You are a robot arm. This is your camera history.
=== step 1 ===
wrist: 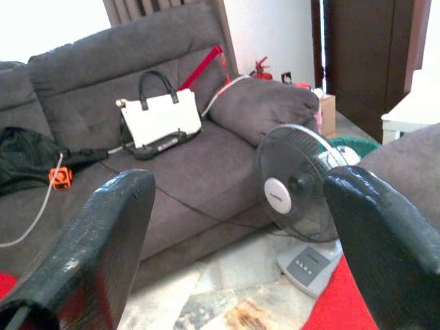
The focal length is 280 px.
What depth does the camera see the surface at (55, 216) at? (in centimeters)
Approximately 88.8 cm.
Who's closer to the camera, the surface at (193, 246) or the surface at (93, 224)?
The surface at (93, 224), it seems.
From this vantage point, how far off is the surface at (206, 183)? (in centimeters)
I'd estimate 91.1 cm.
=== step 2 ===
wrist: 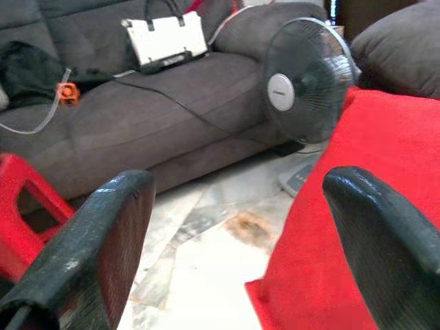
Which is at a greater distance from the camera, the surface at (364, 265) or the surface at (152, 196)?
The farther one is the surface at (152, 196).
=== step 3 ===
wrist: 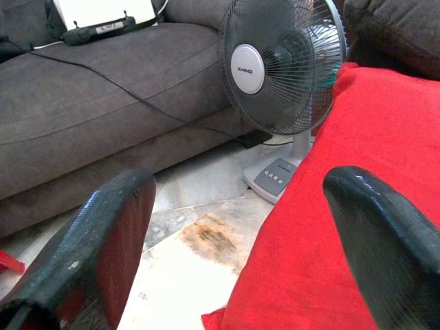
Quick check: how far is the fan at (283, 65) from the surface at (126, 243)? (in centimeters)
roughly 55.2 cm
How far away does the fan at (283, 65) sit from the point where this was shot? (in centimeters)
It's about 55.9 cm away.
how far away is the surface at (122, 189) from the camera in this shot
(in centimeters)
Approximately 7.7 cm.
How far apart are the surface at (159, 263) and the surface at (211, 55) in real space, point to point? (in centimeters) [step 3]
Approximately 56.6 cm.
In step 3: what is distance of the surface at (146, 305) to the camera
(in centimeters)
64.4 cm or so.
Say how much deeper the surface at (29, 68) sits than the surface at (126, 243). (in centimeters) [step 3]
The gap is 62.2 cm.
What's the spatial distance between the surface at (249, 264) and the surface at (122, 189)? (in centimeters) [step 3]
Approximately 43.3 cm.
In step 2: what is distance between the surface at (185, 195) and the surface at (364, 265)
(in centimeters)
My estimate is 108.4 cm.
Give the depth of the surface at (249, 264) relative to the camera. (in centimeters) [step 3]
That's 47.1 cm.
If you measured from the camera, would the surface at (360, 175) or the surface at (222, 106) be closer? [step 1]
The closer one is the surface at (360, 175).
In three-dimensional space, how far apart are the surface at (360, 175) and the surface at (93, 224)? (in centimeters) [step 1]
Around 7.7 cm.
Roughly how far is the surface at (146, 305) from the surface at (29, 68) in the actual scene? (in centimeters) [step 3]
Approximately 64.0 cm.
